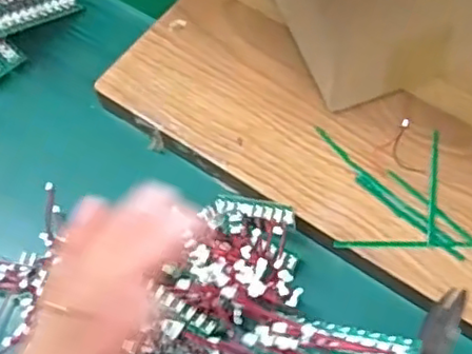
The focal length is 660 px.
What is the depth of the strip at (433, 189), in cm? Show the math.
Edges: (433, 131), (432, 248)
True size: about 7.8 cm
Size in the image = sqrt((433 - 432)^2 + (248 - 131)^2) = 117 px
Depth = focal length * true size / size in the image = 660 * 7.8 / 117 = 44.0 cm
